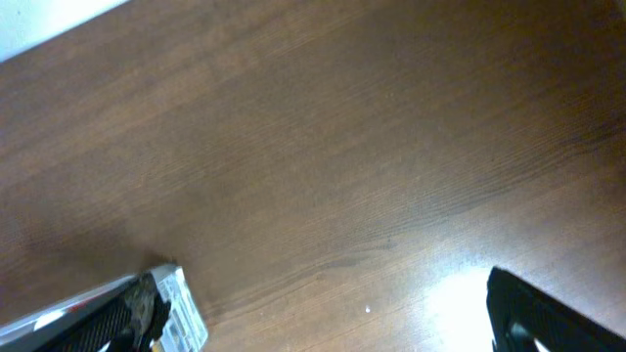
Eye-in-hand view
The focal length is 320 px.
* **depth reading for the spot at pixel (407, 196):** 39.0 centimetres.
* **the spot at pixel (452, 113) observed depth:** 38.9 centimetres.
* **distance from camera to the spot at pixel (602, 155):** 38.5 centimetres.
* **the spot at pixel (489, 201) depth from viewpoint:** 38.8 centimetres.
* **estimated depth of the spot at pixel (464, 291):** 38.9 centimetres.
